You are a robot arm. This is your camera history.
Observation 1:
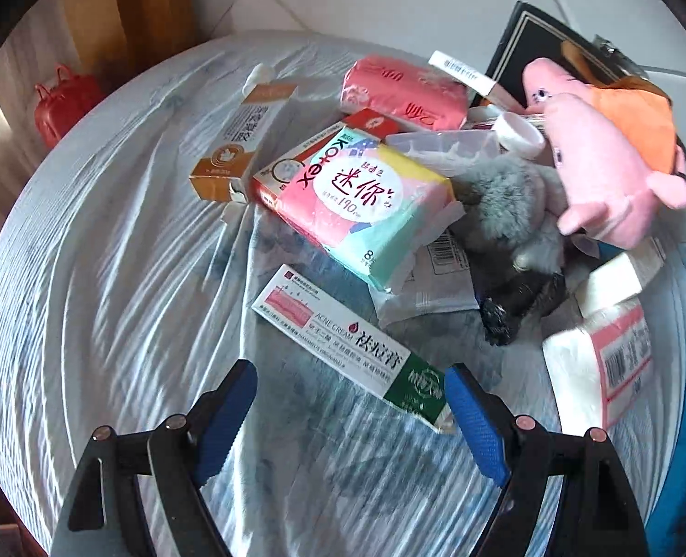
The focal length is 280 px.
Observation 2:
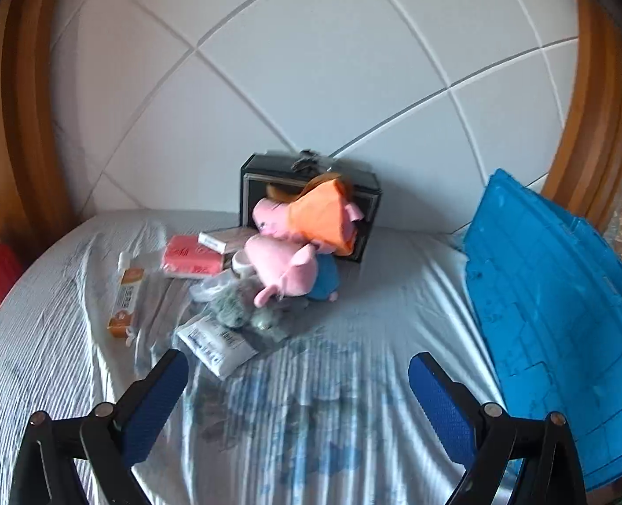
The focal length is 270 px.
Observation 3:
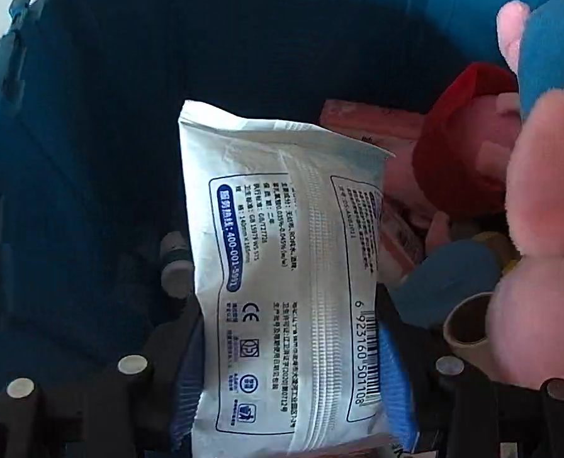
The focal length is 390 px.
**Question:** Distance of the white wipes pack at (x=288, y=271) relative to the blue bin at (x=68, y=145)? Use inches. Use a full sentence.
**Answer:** Measured point to point, the blue bin at (x=68, y=145) and the white wipes pack at (x=288, y=271) are 7.4 inches apart.

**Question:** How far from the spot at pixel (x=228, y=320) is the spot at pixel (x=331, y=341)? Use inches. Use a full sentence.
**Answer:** In the real scene, the spot at pixel (x=331, y=341) and the spot at pixel (x=228, y=320) are separated by 1.1 inches, point to point.

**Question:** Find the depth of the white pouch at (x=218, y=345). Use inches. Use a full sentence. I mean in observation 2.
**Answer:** Along the camera's viewing axis, the white pouch at (x=218, y=345) is 13.9 inches out.

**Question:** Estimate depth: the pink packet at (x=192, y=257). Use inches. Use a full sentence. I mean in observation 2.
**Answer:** The distance between the lens and the pink packet at (x=192, y=257) is 17.9 inches.

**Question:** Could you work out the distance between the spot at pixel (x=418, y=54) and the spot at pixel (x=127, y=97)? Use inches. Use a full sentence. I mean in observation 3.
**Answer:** The distance of the spot at pixel (x=418, y=54) from the spot at pixel (x=127, y=97) is about 11.5 inches.

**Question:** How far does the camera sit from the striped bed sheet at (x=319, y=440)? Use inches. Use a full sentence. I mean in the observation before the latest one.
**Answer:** The depth of the striped bed sheet at (x=319, y=440) is 11.2 inches.

